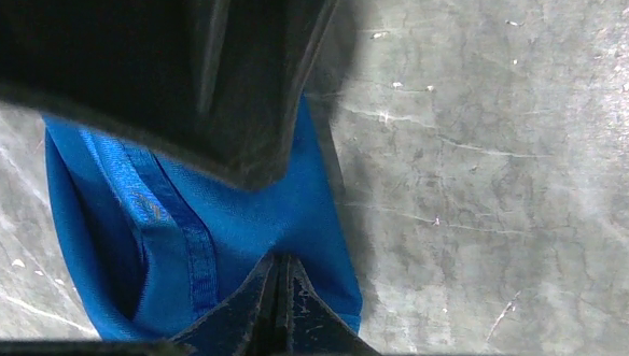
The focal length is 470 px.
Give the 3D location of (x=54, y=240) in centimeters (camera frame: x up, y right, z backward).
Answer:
(-2.5, -10.6, -18.4)

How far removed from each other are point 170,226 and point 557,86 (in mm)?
117

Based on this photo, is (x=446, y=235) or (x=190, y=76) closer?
(x=190, y=76)

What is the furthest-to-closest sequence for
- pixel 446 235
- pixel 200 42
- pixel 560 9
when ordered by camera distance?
pixel 446 235 → pixel 560 9 → pixel 200 42

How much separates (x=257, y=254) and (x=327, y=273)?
0.075ft

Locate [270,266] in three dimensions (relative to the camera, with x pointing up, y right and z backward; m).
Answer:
(-0.025, -0.012, -0.128)

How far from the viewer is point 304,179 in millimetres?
139

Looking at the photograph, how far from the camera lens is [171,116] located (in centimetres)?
8.2

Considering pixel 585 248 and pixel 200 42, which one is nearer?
pixel 200 42

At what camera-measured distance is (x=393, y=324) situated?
15.5cm

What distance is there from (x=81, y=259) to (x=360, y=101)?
0.343 feet

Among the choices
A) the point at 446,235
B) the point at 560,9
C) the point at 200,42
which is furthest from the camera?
the point at 446,235

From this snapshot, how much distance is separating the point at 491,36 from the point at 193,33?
7.7 cm

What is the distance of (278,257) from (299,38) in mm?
69

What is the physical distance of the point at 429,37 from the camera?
0.122 metres

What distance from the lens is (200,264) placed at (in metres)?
0.150

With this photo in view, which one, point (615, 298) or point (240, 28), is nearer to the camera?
point (240, 28)

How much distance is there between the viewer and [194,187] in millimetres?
140

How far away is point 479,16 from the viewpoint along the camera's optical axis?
0.387ft

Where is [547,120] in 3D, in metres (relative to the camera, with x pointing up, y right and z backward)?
(0.014, 0.060, -0.122)

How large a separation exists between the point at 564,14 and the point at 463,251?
0.221 ft

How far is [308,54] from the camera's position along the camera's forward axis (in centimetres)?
9.4

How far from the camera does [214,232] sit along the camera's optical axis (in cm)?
14.5
